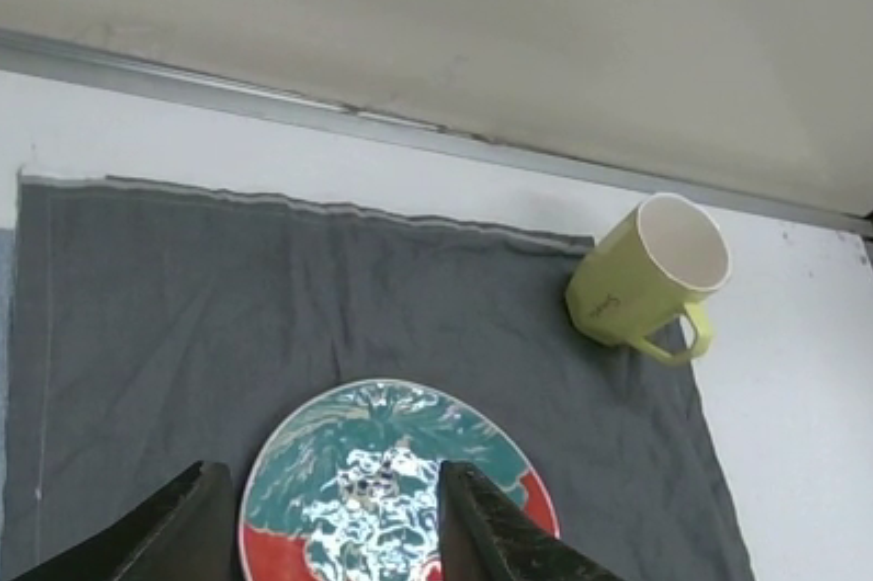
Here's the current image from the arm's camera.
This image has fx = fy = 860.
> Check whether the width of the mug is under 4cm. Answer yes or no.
No.
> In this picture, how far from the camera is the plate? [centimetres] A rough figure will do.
The plate sits about 54cm away.
